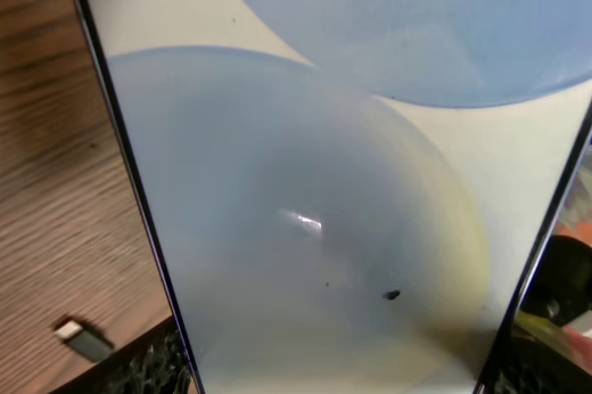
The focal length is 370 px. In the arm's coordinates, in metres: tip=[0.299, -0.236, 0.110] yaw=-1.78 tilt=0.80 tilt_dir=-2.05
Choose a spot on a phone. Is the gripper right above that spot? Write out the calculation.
Phone: pixel (354, 134)
Where the gripper would land: (343, 336)
Error right in the picture ≈ 0.001 m
Error up in the picture ≈ 0.057 m
Picture right, in the arm's axes = (cos(yaw), sin(yaw)) = (cos(-1.78), sin(-1.78)) = (-0.208, -0.978)
Picture up, in the arm's axes = (-sin(yaw), cos(yaw)) = (0.978, -0.208)
Move = error right × picture right + error up × picture up = 0.001 × (-0.208, -0.978) + 0.057 × (0.978, -0.208) = (0.056, -0.013) m
Target = tip + move = (0.299, -0.236) + (0.056, -0.013) = (0.355, -0.249) m
Length of the move = √(0.056² + (-0.013)²) = 0.057 m
Lined up (within 0.02 m)? 0.057 ≥ 0.02, so no
